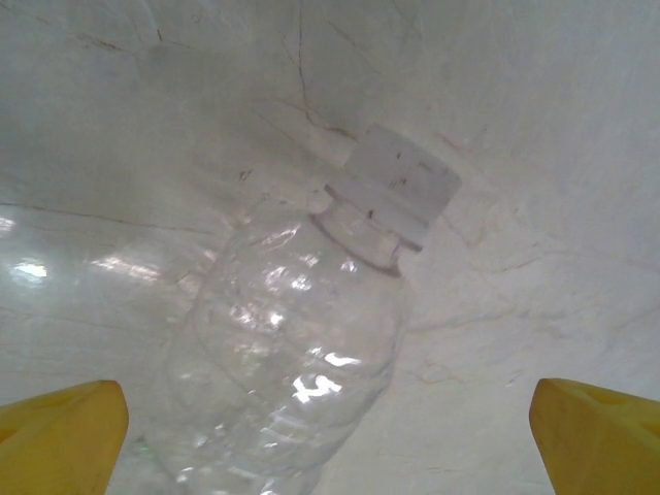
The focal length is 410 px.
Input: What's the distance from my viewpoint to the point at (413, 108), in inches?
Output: 5.5
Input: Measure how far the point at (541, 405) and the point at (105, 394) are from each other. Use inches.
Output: 3.7
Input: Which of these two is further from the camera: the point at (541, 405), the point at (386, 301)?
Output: point at (386, 301)
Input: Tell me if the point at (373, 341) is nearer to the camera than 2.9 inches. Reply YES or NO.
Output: NO
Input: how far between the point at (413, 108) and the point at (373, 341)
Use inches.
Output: 3.8
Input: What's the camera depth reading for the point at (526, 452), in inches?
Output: 10.6
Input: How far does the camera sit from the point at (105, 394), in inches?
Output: 3.3
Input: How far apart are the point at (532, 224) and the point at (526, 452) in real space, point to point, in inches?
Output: 7.0
